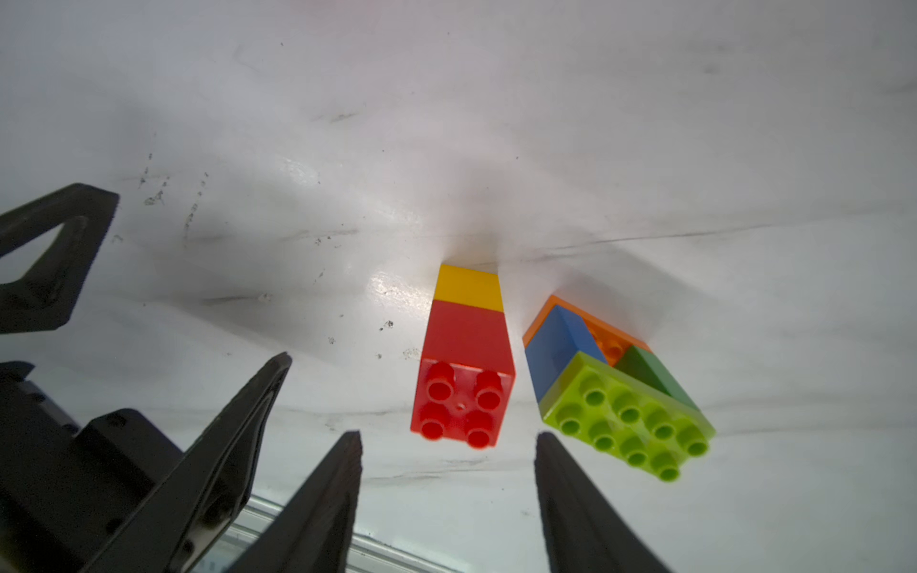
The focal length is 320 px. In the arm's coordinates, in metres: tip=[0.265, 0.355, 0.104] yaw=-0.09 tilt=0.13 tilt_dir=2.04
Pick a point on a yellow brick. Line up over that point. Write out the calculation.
Yellow brick: pixel (466, 287)
Spot straight below the gripper: (452, 424)
Error right in the picture ≈ 0.003 m
Error up in the picture ≈ 0.023 m
Picture right, in the arm's axes = (cos(yaw), sin(yaw)) = (cos(-0.09), sin(-0.09)) = (0.996, -0.090)
Picture up, in the arm's axes = (-sin(yaw), cos(yaw)) = (0.090, 0.996)
Move = error right * picture right + error up * picture up = 0.003 * (0.996, -0.090) + 0.023 * (0.090, 0.996) = (0.005, 0.023) m
New position = tip + move = (0.265, 0.355) + (0.005, 0.023) = (0.270, 0.378) m
Length of the move = sqrt(0.005^2 + 0.023^2) = 0.024 m
Lined up before the move (within 0.02 m)? 0.024 >= 0.02, so no
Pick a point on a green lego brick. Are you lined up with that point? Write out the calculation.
Green lego brick: pixel (603, 408)
Spot straight below the gripper: (452, 424)
Error right in the picture ≈ 0.059 m
Error up in the picture ≈ -0.010 m, after correcting for the viewing angle (in raw pixels, the point is above the landing spot)
Picture right, in the arm's axes = (cos(yaw), sin(yaw)) = (cos(-0.09), sin(-0.09)) = (0.996, -0.090)
Picture up, in the arm's axes = (-sin(yaw), cos(yaw)) = (0.090, 0.996)
Move = error right * picture right + error up * picture up = 0.059 * (0.996, -0.090) + (-0.010) * (0.090, 0.996) = (0.058, -0.015) m
New position = tip + move = (0.265, 0.355) + (0.058, -0.015) = (0.323, 0.340) m
Length of the move = sqrt(0.058^2 + (-0.015)^2) = 0.060 m
Lined up (within 0.02 m)? 0.060 >= 0.02, so no
